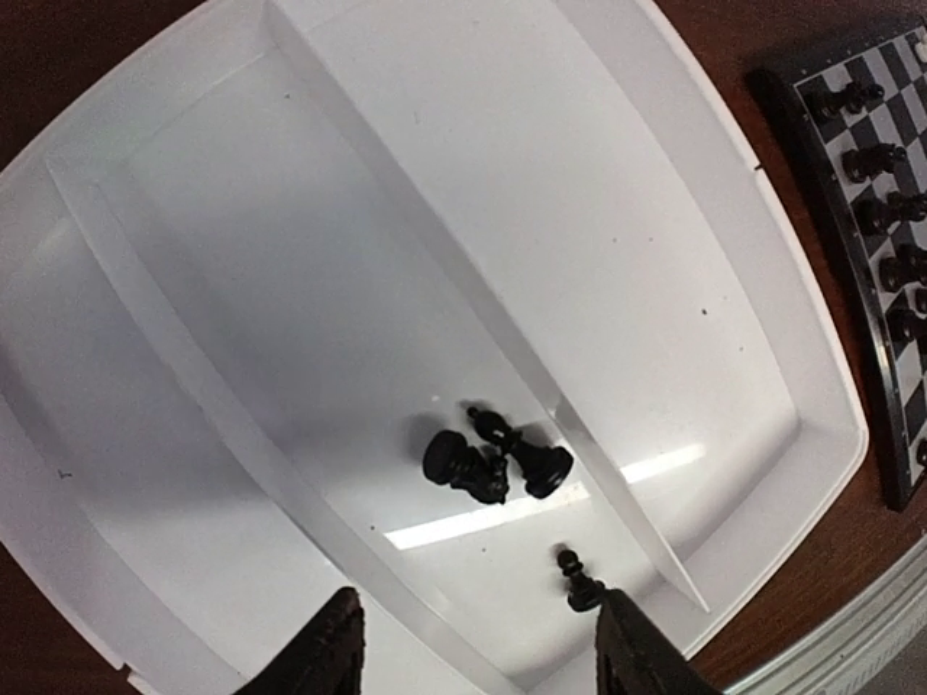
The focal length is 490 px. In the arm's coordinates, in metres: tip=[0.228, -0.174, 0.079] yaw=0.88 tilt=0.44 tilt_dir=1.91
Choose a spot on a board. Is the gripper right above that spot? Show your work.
Board: at (813, 68)
Going straight down, the gripper lands at: (433, 509)
Gap right in the image ≈ 0.184 m
Gap up in the image ≈ 0.199 m
Image right, in the arm's axes = (cos(yaw), sin(yaw)) = (cos(0.88), sin(0.88)) = (0.637, 0.771)
Image up, in the arm's axes = (-sin(yaw), cos(yaw)) = (-0.771, 0.637)
Move = gap right * image right + gap up * image up = 0.184 * (0.637, 0.771) + 0.199 * (-0.771, 0.637) = (-0.036, 0.269) m
New position = tip + move = (0.228, -0.174) + (-0.036, 0.269) = (0.192, 0.095) m
Length of the move = sqrt((-0.036)^2 + 0.269^2) = 0.271 m
Lined up (within 0.02 m)? 0.271 >= 0.02, so no
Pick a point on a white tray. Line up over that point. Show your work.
White tray: at (320, 225)
Going straight down, the gripper lands at: (433, 509)
Gap right in the image ≈ -0.037 m
Gap up in the image ≈ 0.093 m
Image right, in the arm's axes = (cos(yaw), sin(yaw)) = (cos(0.88), sin(0.88)) = (0.637, 0.771)
Image up, in the arm's axes = (-sin(yaw), cos(yaw)) = (-0.771, 0.637)
Move = gap right * image right + gap up * image up = -0.037 * (0.637, 0.771) + 0.093 * (-0.771, 0.637) = (-0.095, 0.031) m
New position = tip + move = (0.228, -0.174) + (-0.095, 0.031) = (0.133, -0.143) m
Length of the move = sqrt((-0.095)^2 + 0.031^2) = 0.100 m
Lined up before the move (within 0.02 m)? 0.100 >= 0.02, so no
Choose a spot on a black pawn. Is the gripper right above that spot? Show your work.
Black pawn: at (584, 597)
Going straight down, the gripper lands at: (433, 509)
Gap right in the image ≈ 0.055 m
Gap up in the image ≈ -0.038 m
Image right, in the arm's axes = (cos(yaw), sin(yaw)) = (cos(0.88), sin(0.88)) = (0.637, 0.771)
Image up, in the arm's axes = (-sin(yaw), cos(yaw)) = (-0.771, 0.637)
Move = gap right * image right + gap up * image up = 0.055 * (0.637, 0.771) + (-0.038) * (-0.771, 0.637) = (0.064, 0.018) m
New position = tip + move = (0.228, -0.174) + (0.064, 0.018) = (0.292, -0.156) m
Length of the move = sqrt(0.064^2 + 0.018^2) = 0.066 m
Lined up (within 0.02 m)? 0.066 >= 0.02, so no
